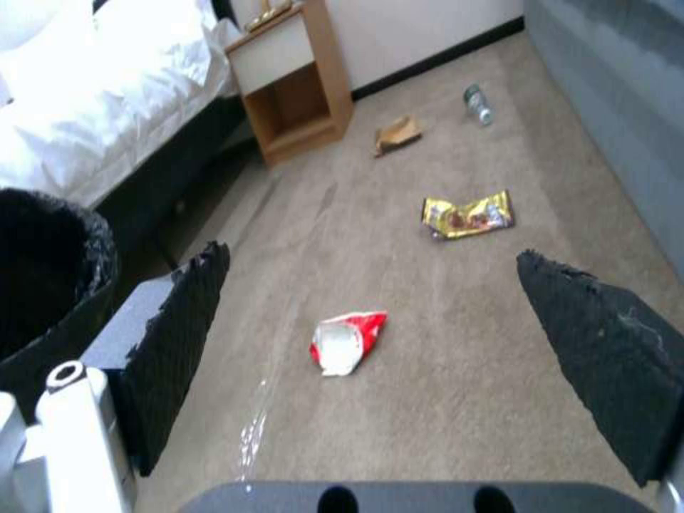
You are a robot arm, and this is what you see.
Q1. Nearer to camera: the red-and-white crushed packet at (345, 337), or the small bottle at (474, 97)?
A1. the red-and-white crushed packet

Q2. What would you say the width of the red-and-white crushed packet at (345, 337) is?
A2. 13.3 cm

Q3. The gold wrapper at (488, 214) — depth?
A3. 77.8 cm

